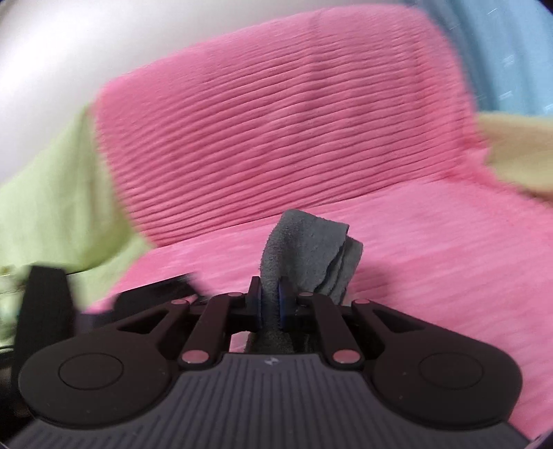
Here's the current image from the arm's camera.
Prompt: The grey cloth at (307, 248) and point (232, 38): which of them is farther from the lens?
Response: point (232, 38)

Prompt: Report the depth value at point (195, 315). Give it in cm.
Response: 8.4 centimetres

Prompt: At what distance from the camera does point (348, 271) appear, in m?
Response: 0.167 metres

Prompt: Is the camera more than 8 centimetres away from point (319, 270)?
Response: yep

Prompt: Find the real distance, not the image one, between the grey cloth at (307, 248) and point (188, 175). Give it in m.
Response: 0.422 metres

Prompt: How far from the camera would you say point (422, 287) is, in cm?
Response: 22.7 centimetres

